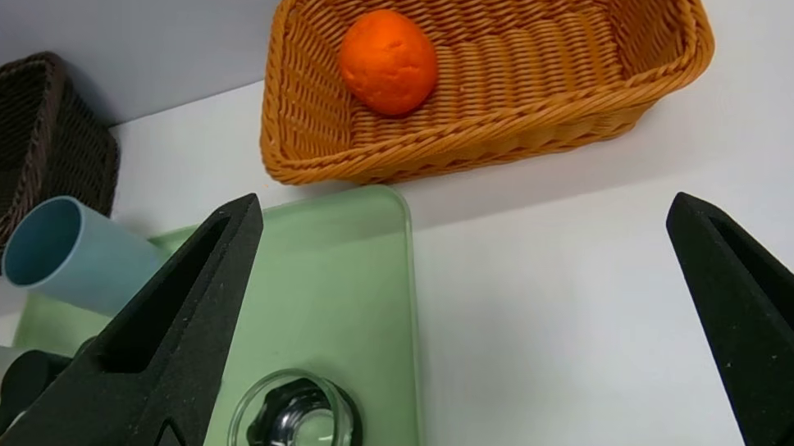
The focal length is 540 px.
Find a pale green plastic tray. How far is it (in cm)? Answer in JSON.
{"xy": [326, 323], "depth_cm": 40.1}
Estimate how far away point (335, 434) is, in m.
0.31
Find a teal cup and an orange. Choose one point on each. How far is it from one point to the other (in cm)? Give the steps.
Teal cup: pixel (75, 260), depth ≈ 36.6 cm
Orange: pixel (389, 59), depth ≈ 38.5 cm
Difference across the image ≈ 25.9 cm
Depth difference = 38.5 − 36.6 = 1.9 cm
Straight-line distance = √(difference across the image² + depth difference²) = √(25.9² + 1.9²) = 26.0 cm
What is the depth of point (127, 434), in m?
0.07
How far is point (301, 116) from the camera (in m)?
0.41
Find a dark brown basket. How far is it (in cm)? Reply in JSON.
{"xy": [2, 143], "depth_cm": 57.1}
